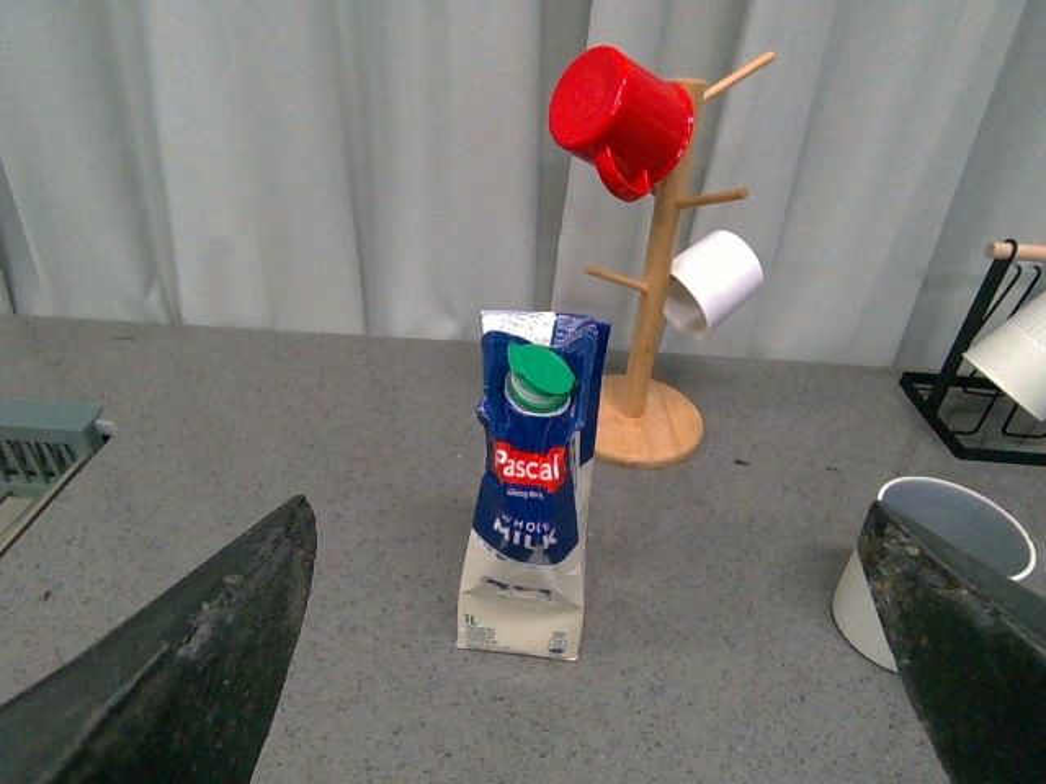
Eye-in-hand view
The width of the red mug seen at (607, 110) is 91 mm.
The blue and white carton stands 203 mm high.
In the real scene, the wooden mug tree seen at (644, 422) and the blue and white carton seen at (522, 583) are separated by 280 mm, point to point.
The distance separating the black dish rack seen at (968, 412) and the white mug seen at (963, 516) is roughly 308 mm.
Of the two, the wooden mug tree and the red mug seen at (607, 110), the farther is the wooden mug tree.
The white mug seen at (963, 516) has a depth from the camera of 399 mm.
